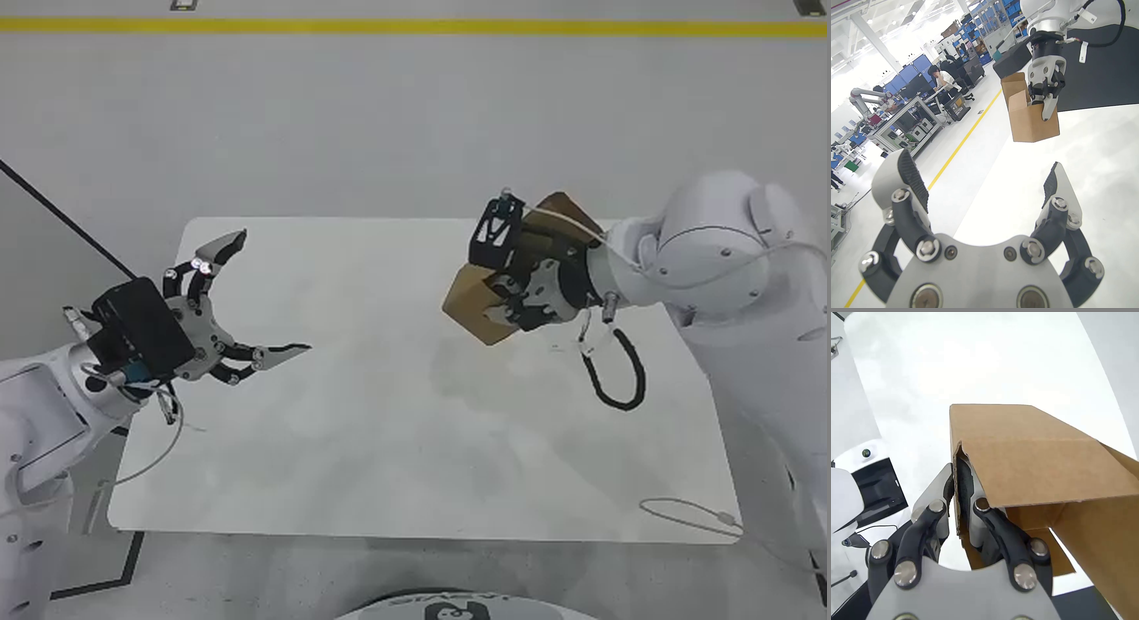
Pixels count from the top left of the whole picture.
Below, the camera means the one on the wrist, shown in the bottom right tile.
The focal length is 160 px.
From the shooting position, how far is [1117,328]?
96.6cm

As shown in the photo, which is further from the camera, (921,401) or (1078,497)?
(921,401)

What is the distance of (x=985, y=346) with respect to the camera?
1.281 feet

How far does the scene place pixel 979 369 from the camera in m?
0.396

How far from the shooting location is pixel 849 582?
1.238 meters

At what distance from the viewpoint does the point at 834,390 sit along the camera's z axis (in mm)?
1162

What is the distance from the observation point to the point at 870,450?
0.829 meters

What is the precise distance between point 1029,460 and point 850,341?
2.174ft

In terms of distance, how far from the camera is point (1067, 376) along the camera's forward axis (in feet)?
1.237

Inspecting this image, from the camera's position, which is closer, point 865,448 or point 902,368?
point 902,368

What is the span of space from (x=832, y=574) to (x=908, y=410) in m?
1.899

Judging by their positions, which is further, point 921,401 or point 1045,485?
point 921,401

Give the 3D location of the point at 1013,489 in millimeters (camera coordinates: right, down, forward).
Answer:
(11, 10, 66)

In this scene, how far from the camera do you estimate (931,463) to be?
41.9 centimetres

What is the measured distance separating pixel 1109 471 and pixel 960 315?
0.518 metres

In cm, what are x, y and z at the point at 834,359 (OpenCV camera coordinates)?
(-128.3, -91.9, 114.5)

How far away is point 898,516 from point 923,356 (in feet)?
2.593

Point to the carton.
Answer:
(1093, 509)
